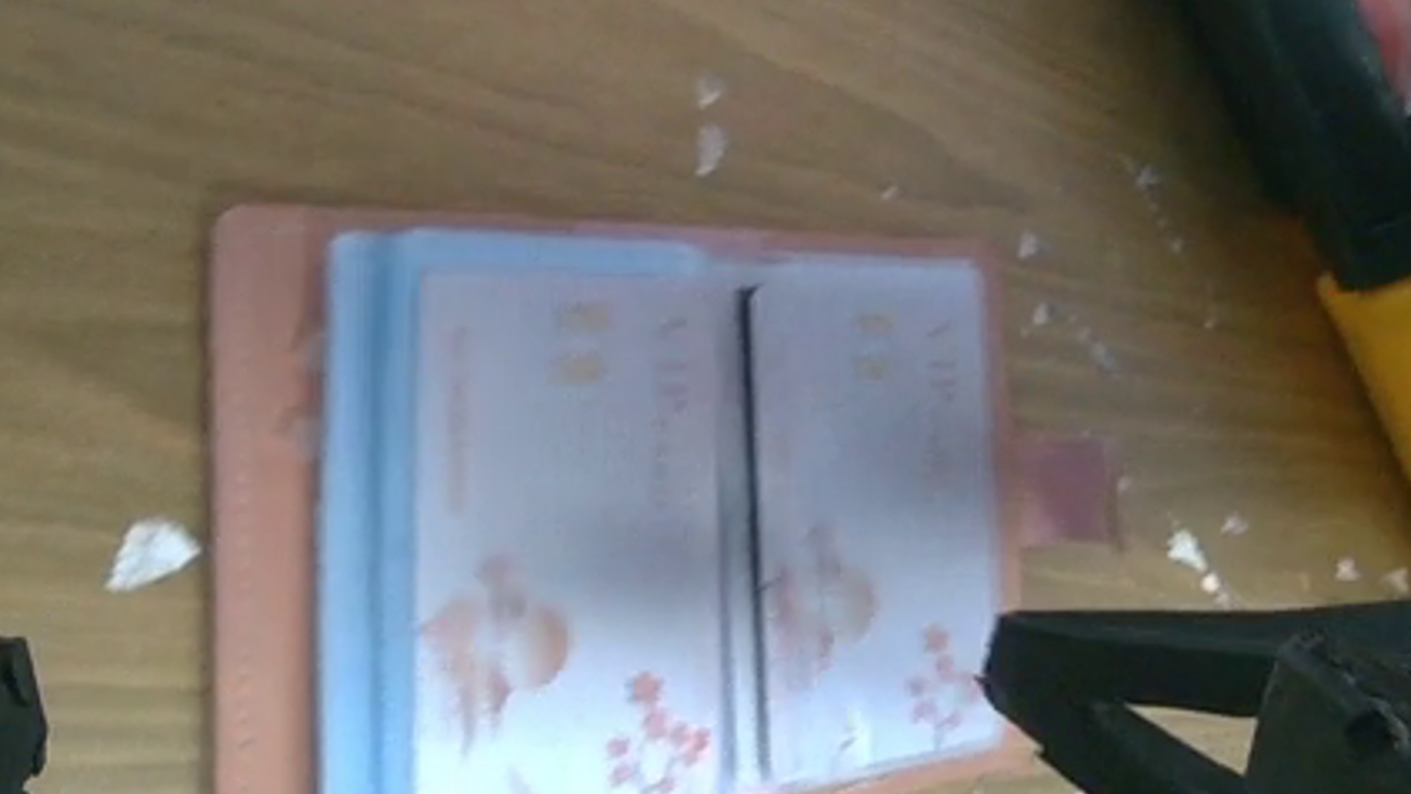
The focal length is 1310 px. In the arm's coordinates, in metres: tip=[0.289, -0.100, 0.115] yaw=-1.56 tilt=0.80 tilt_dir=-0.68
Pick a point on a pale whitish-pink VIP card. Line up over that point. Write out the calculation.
Pale whitish-pink VIP card: pixel (572, 528)
Going straight down, the gripper lands at: (229, 592)
Error right in the image ≈ 0.050 m
Error up in the image ≈ 0.006 m
Image right, in the arm's axes = (cos(yaw), sin(yaw)) = (cos(-1.56), sin(-1.56)) = (0.011, -1.000)
Image up, in the arm's axes = (-sin(yaw), cos(yaw)) = (1.000, 0.011)
Move = error right · image right + error up · image up = 0.050 · (0.011, -1.000) + 0.006 · (1.000, 0.011) = (0.007, -0.050) m
New position = tip + move = (0.289, -0.100) + (0.007, -0.050) = (0.296, -0.150) m
Distance to move = √(0.007² + (-0.050)²) = 0.050 m
Lined up already (within 0.02 m)? 0.050 ≥ 0.02, so no
